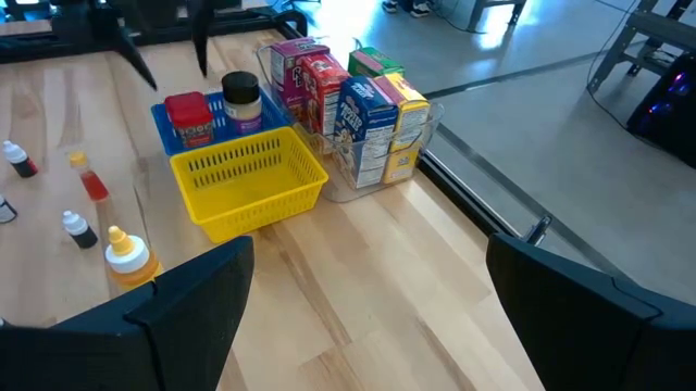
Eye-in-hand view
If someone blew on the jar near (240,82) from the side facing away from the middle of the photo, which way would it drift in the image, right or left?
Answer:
right
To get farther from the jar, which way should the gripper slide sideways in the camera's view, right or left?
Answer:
right
